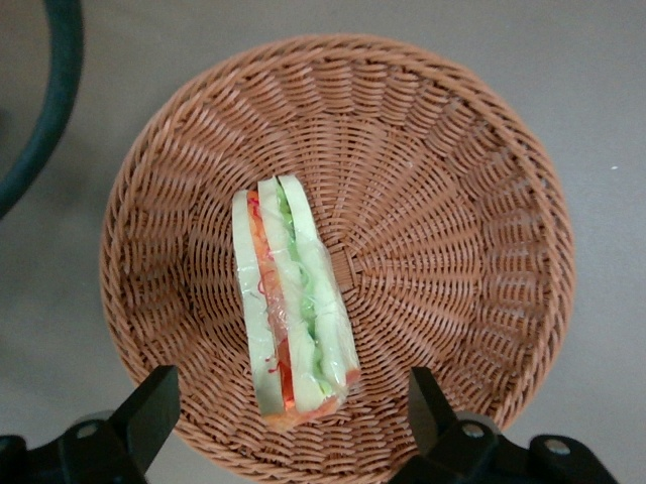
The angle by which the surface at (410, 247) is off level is 5°.
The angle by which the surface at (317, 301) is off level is 42°.
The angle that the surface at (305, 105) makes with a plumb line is 33°.
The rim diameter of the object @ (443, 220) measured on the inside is 26.9 cm.
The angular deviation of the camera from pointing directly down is 8°.
